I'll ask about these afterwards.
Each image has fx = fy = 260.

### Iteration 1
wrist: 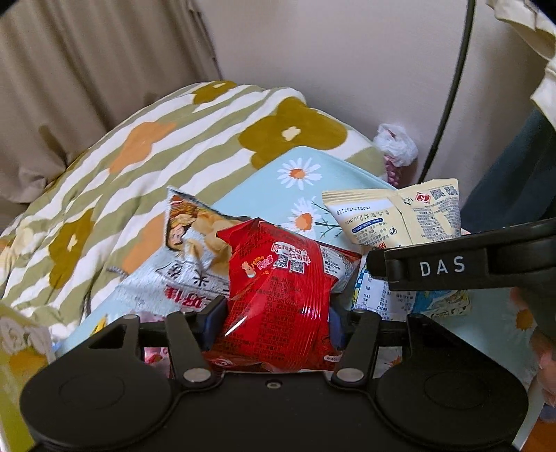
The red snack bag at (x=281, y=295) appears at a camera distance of 5 inches.
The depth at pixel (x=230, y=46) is 37 inches.
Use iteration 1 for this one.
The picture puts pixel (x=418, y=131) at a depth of 26 inches.

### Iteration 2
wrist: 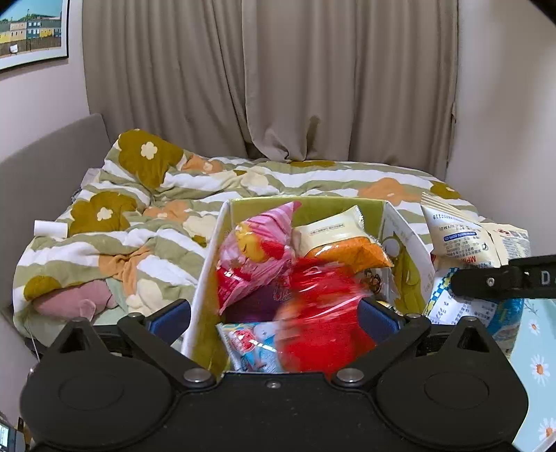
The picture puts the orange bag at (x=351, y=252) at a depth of 11 inches.
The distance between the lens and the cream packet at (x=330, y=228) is 12 inches.
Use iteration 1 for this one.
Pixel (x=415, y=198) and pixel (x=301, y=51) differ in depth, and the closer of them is pixel (x=415, y=198).
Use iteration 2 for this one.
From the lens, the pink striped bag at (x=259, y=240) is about 9 inches away.
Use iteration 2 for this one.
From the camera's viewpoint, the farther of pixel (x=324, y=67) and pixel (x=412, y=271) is pixel (x=324, y=67).
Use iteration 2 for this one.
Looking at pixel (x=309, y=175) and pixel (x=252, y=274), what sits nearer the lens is pixel (x=252, y=274).
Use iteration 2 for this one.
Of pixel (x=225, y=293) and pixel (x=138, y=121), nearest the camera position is pixel (x=225, y=293).
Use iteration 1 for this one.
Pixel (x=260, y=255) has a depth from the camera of 5 inches.
